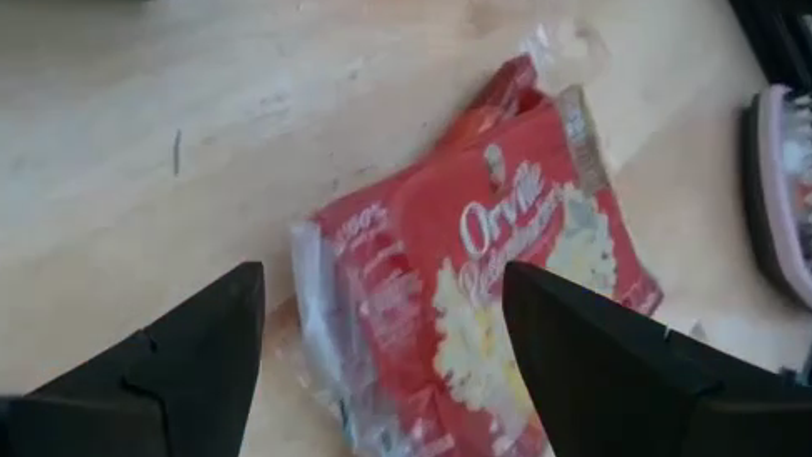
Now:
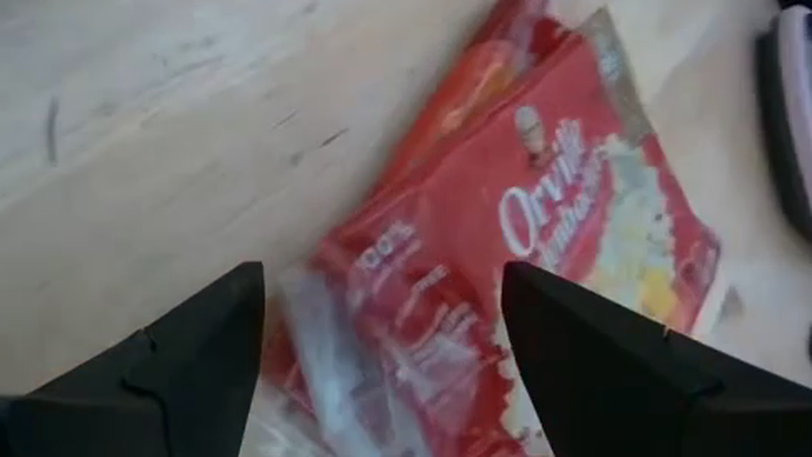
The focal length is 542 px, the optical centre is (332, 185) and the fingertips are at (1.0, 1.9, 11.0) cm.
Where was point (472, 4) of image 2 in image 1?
[475, 76]
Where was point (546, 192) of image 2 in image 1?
[502, 213]
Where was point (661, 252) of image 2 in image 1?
[602, 284]
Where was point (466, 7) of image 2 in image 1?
[470, 78]
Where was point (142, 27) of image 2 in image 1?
[237, 87]
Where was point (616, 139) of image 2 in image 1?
[572, 186]
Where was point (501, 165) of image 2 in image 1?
[466, 185]
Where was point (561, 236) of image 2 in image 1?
[511, 248]
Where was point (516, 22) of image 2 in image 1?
[507, 93]
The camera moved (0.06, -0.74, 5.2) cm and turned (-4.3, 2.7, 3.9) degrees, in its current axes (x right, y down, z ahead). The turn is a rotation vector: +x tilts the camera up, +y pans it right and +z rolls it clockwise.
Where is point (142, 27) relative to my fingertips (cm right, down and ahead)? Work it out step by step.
Same point in image 1: (237, 87)
Lens distortion: small
Without the rotation = (237, 87) rotated by (4.3, -2.7, -3.9) degrees = (201, 51)
Parallax in x = 201 - 142 = 59 px
Pixels from centre = 201 - 332 = -131 px
Depth = (focal length * move right - pixels from centre * move ahead) / parallax = (542 * 0.06 - (-131) * 5.2) / 59 = (32.52 - (-681.2)) / 59 = 713.72 / 59 = 12.1 cm
Right of the camera = (x - centre x) * depth / focal length = (142 - 332) * 12.1 / 542 = -4.2 cm
Down from the camera = (y - centre y) * depth / focal length = (27 - 185) * 12.1 / 542 = -3.5 cm
From the fingertips = (right, down, depth) - fingertips = (-4.2, -3.5, 12.1) - (1.0, 1.9, 11.0) = (-5.2, -5.4, 1.1) cm
If I closed now, would that point be between the fingertips? no
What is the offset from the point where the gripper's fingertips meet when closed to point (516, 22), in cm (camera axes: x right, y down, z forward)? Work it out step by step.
Same point in image 1: (507, 93)
Lens distortion: small
Without the rotation = (507, 93) rotated by (4.3, -2.7, -3.9) degrees = (474, 41)
Parallax in x = 474 - 516 = -42 px
Pixels from centre = 474 - 332 = 142 px
Depth = (focal length * move right - pixels from centre * move ahead) / parallax = (542 * 0.06 - 142 * 5.2) / (-42) = (32.52 - 738.4) / (-42) = -705.88 / (-42) = 16.8 cm
Right of the camera = (x - centre x) * depth / focal length = (516 - 332) * 16.8 / 542 = 5.7 cm
Down from the camera = (y - centre y) * depth / focal length = (22 - 185) * 16.8 / 542 = -5.1 cm
From the fingertips = (right, down, depth) - fingertips = (5.7, -5.1, 16.8) - (1.0, 1.9, 11.0) = (4.7, -7.0, 5.8) cm
If I closed now, would that point be between the fingertips? no
